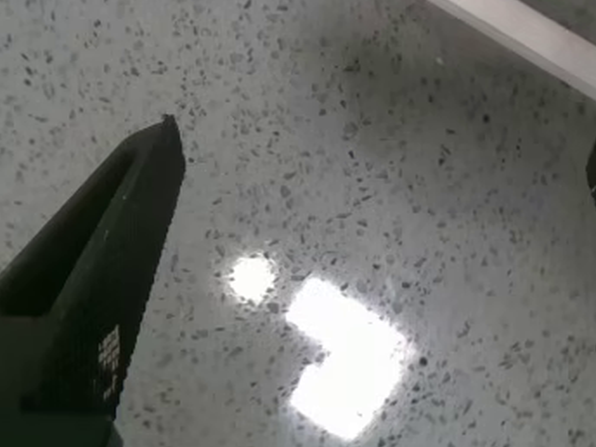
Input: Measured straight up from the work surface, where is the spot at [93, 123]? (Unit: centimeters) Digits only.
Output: 0.0
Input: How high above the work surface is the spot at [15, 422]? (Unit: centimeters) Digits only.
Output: 16.5
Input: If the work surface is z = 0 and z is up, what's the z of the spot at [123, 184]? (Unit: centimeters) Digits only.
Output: 12.6
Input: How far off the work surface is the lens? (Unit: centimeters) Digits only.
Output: 22.2
